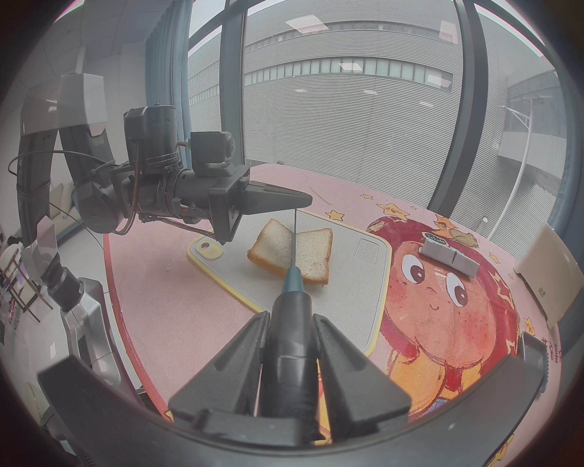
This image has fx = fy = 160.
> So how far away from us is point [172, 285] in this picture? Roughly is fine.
Around 16 cm.
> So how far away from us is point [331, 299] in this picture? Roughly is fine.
Around 16 cm.
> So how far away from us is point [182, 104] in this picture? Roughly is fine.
Around 112 cm.
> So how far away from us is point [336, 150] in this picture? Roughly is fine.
Around 84 cm.
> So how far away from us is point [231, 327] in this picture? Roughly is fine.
Around 13 cm.
